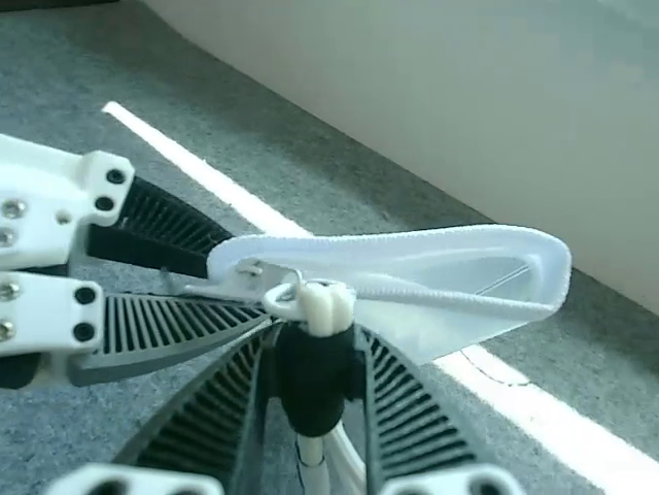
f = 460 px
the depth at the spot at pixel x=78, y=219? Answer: The spot at pixel x=78, y=219 sits about 13 centimetres away.
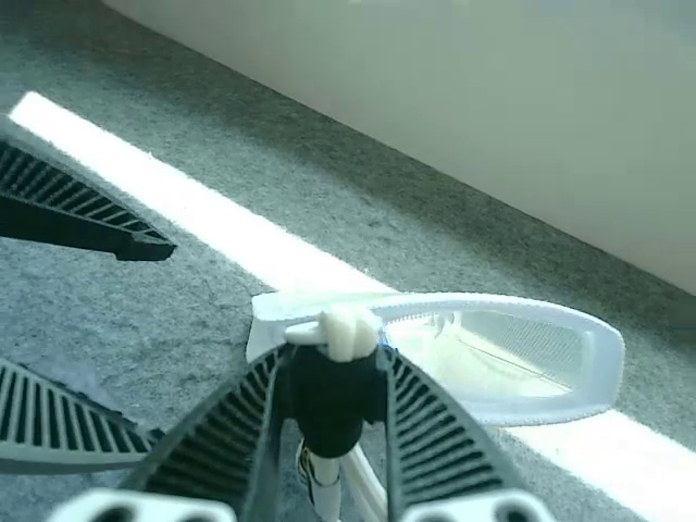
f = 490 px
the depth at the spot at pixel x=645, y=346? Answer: The spot at pixel x=645, y=346 sits about 41 centimetres away.
